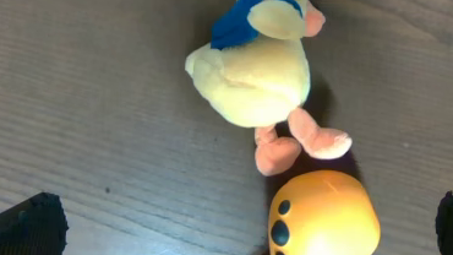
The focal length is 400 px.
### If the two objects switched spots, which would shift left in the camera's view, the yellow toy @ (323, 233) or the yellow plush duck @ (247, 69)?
the yellow toy

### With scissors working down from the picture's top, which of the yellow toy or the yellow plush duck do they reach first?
the yellow plush duck

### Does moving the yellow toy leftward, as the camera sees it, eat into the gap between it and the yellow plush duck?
yes

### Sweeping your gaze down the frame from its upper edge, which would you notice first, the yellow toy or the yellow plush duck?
the yellow plush duck

